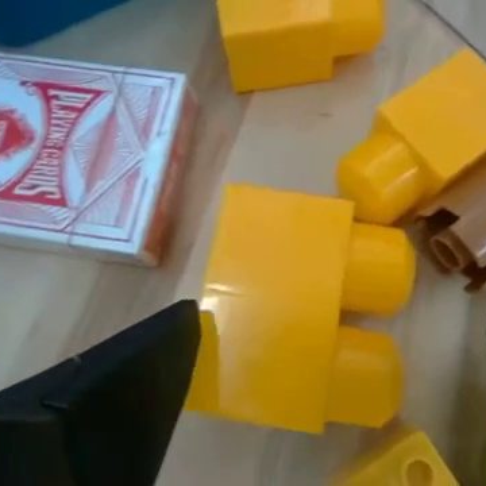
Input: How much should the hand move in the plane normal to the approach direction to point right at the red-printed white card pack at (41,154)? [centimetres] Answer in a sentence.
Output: The in-plane displacement from the gripper axis to the red-printed white card pack at (41,154) amounts to 9.8 centimetres to the left and 3.5 centimetres up.
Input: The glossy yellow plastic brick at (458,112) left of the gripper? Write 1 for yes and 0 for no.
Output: 0
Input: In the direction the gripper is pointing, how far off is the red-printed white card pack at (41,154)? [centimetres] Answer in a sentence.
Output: Along the tool axis, the red-printed white card pack at (41,154) sits beyond the tool tip by 4.7 centimetres.
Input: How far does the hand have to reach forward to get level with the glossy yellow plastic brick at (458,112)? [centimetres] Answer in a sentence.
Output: Along the gripper's pointing direction, the glossy yellow plastic brick at (458,112) lies ahead of the fingertips by 4.2 centimetres.
